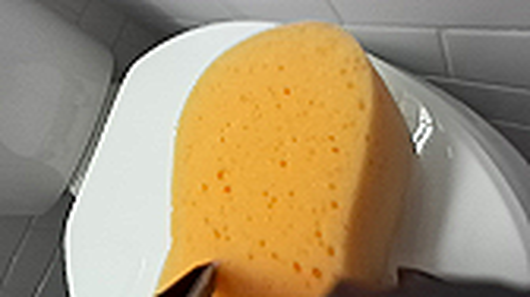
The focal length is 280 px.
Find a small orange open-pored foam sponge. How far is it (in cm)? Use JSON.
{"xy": [294, 150], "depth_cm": 11.3}
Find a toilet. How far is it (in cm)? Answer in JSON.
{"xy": [465, 235], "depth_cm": 12.4}
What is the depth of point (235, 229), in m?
0.120
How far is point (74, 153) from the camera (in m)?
0.477
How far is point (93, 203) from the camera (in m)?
0.380
